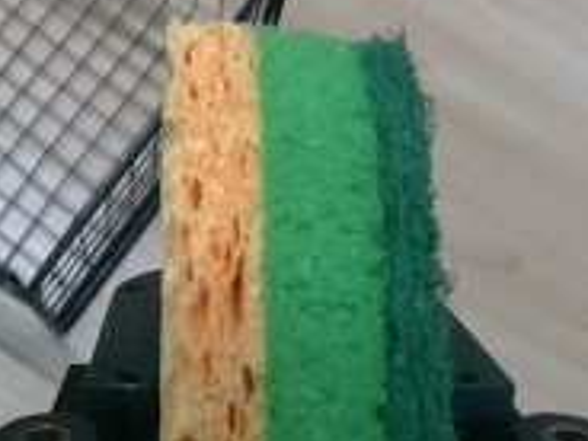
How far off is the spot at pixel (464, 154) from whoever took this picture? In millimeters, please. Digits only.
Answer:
304
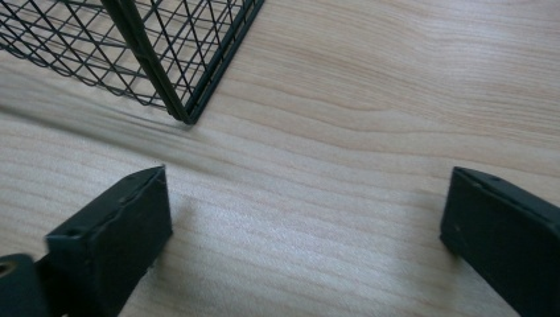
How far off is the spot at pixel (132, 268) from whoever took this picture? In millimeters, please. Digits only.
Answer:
65
